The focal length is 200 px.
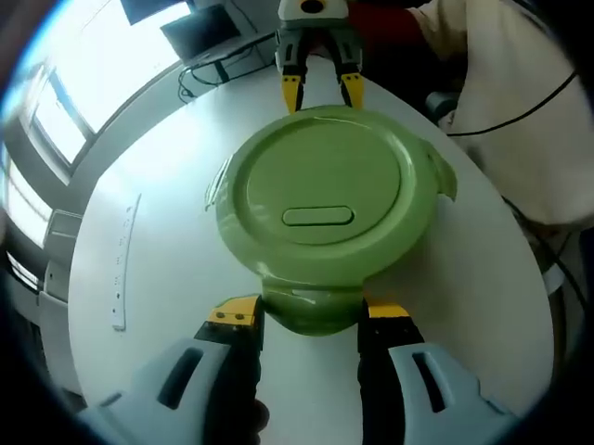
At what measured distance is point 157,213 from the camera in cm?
27.1

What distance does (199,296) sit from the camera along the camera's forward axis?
7.14 inches

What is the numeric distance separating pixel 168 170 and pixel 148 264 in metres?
0.207

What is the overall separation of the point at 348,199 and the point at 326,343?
0.119 m

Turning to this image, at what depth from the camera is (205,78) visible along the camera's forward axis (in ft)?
2.533

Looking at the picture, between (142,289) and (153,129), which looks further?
(153,129)

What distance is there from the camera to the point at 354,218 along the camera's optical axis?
0.113 metres

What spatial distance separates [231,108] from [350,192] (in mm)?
419

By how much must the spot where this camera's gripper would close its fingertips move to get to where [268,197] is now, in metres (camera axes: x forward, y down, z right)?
(0.012, -0.060, -0.021)

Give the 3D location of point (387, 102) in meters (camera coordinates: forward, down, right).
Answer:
(0.286, -0.193, 0.150)

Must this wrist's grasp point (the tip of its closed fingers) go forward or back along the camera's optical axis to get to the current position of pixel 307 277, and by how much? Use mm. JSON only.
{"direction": "back", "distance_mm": 28}

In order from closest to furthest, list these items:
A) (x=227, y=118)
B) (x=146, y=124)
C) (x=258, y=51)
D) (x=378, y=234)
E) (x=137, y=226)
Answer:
(x=378, y=234) → (x=137, y=226) → (x=227, y=118) → (x=258, y=51) → (x=146, y=124)

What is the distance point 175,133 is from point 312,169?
0.495m

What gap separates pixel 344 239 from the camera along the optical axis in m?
0.107

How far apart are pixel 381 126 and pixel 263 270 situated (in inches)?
5.61

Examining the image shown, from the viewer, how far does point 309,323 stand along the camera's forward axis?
0.300 feet

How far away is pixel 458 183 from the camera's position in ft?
0.593

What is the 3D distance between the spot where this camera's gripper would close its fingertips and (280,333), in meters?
0.064

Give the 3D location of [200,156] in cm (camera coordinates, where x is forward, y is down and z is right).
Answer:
(32.2, -10.4, -19.2)

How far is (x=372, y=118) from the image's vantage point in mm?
152

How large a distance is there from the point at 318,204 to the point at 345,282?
53mm

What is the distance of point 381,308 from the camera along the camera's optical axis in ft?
0.287

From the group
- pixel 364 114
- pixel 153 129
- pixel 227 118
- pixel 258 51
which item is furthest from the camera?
pixel 258 51

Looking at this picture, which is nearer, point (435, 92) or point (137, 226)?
point (137, 226)

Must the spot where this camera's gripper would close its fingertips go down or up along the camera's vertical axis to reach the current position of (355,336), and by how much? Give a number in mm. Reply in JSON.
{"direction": "down", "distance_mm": 52}

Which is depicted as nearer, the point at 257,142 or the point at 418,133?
the point at 257,142

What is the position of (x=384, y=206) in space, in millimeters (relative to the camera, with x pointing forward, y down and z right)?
(112, -3, 49)
